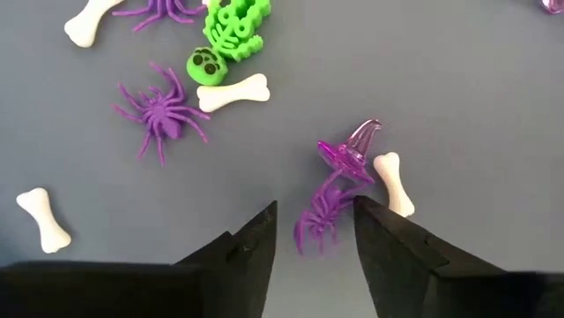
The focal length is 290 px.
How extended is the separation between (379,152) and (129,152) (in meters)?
0.092

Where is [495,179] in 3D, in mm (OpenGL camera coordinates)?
(77, -6, -104)

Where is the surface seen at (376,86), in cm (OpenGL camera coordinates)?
(3.2, 2.7, -10.0)

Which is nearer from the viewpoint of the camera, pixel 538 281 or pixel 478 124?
pixel 538 281

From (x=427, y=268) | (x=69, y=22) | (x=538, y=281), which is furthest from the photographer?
(x=69, y=22)

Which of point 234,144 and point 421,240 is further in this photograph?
point 234,144

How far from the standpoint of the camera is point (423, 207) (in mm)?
106

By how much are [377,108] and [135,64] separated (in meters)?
0.088

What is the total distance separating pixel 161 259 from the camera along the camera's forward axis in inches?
4.43

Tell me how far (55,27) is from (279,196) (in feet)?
0.328

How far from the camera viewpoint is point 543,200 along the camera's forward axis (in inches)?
4.11

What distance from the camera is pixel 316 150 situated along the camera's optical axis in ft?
0.341

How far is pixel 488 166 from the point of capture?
0.338ft

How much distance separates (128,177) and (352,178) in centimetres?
8.4

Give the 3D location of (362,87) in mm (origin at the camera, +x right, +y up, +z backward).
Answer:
(27, 26, -100)

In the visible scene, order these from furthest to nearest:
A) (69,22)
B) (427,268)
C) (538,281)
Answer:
(69,22), (427,268), (538,281)

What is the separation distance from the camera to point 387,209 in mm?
93

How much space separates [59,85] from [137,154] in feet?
0.122

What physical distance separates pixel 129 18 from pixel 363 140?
93mm

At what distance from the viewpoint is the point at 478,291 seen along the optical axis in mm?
47

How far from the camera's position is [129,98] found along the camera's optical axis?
102 millimetres

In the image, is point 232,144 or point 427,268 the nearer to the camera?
point 427,268

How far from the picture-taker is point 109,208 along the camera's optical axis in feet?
0.361
